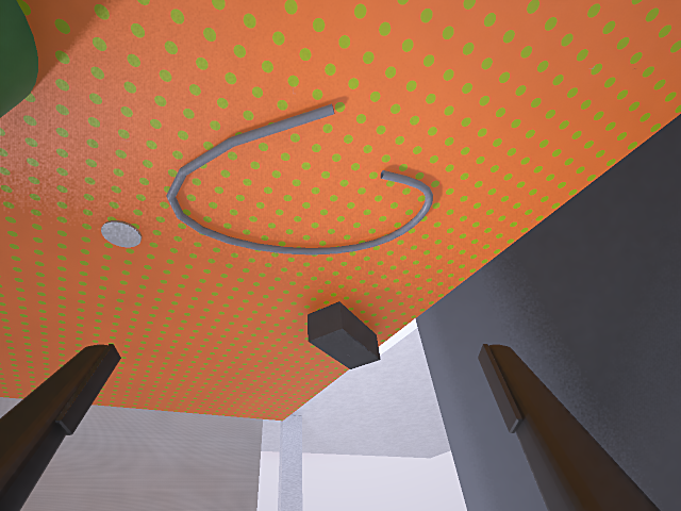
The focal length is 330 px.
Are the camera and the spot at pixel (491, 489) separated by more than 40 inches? no
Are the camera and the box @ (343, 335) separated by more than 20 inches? no
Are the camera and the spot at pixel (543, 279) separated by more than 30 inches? no
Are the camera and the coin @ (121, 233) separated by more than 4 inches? yes
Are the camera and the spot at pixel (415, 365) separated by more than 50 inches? yes
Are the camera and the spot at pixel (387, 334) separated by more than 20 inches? no
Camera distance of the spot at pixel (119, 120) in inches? 6.2
